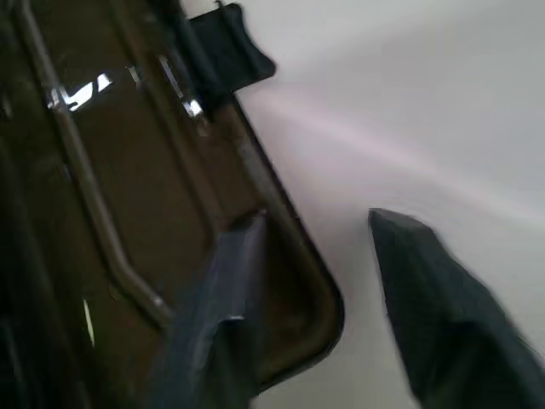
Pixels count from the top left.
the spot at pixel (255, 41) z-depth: 12.4 centimetres.
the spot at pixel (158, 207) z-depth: 10.7 centimetres.
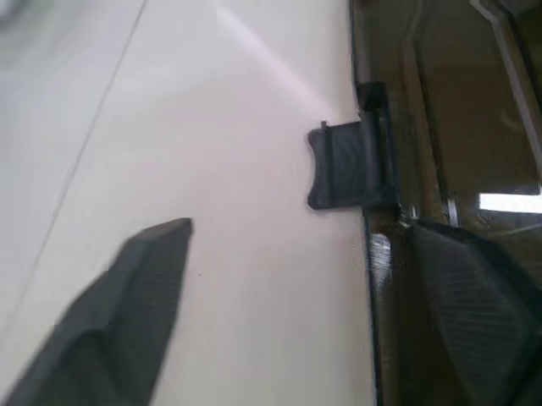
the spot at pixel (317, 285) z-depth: 11.0 centimetres.
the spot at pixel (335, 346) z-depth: 10.0 centimetres.
